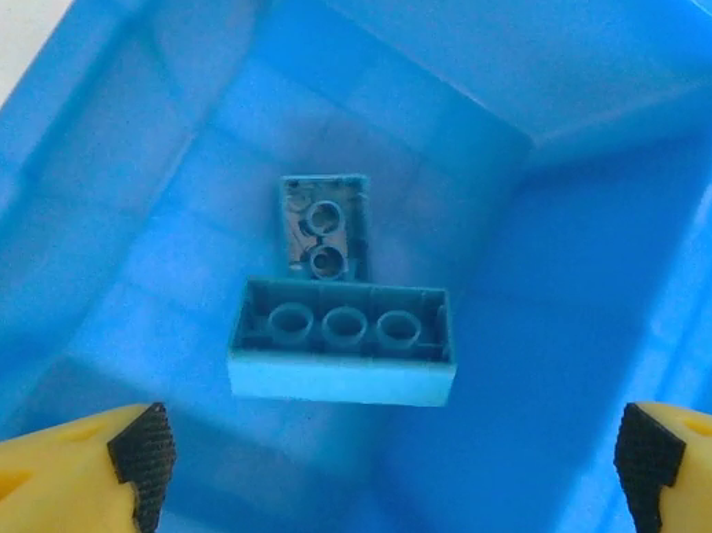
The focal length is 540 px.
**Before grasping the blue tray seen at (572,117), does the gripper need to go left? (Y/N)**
N

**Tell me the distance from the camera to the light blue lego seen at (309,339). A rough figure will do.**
Approx. 15 centimetres

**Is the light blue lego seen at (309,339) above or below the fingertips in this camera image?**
Above

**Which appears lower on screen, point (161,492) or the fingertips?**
Point (161,492)

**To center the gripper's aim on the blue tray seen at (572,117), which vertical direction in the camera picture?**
Up

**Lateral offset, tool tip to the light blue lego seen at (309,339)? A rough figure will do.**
2 centimetres to the left

